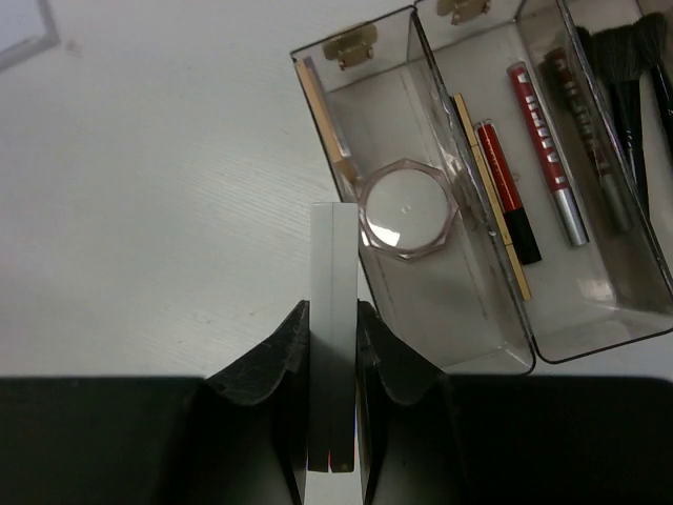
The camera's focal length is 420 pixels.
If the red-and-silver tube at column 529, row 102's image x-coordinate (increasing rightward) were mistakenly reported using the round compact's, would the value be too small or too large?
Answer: Too small.
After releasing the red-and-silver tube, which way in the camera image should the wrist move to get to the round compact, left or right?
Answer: Left.
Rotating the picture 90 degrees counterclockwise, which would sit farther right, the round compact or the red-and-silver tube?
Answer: The round compact.
